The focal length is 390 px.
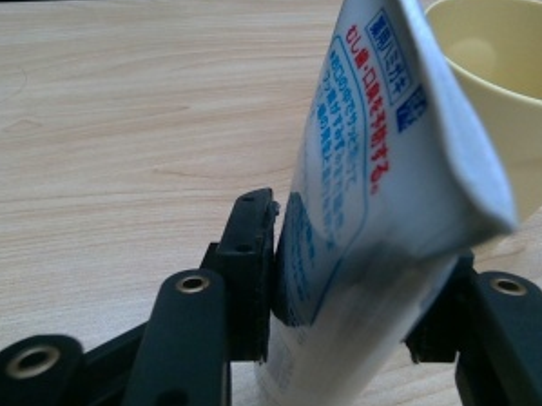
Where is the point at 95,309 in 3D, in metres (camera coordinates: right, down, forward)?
(-0.078, 0.047, 0.178)

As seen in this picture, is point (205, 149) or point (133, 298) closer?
point (133, 298)

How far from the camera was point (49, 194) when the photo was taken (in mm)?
217

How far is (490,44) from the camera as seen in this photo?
0.182 metres

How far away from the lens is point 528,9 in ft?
0.559

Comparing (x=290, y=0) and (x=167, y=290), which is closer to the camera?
(x=167, y=290)

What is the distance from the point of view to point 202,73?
29.6 centimetres

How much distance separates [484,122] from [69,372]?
0.138m

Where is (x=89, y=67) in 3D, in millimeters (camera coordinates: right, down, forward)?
(-134, -100, 294)

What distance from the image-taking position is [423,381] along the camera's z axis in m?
0.162

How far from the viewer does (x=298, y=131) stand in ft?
0.849

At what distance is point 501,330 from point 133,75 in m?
0.291

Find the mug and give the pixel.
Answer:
(541,100)

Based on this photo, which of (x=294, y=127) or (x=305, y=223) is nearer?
(x=305, y=223)

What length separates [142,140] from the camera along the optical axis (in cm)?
24.8

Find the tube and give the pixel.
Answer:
[376, 189]

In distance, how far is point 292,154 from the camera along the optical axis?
0.802 ft

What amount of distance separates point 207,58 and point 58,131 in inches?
4.85

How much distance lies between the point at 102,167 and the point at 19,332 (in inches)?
3.85
